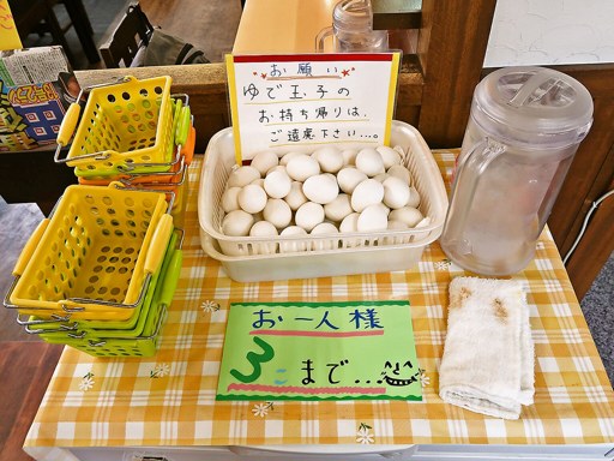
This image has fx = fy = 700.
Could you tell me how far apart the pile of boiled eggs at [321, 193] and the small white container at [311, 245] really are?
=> 80mm
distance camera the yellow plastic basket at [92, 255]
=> 984mm
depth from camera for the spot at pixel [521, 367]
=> 869mm
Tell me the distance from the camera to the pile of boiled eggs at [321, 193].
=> 979mm
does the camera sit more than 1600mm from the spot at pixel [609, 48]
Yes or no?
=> no
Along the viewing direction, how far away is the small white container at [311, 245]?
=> 947mm
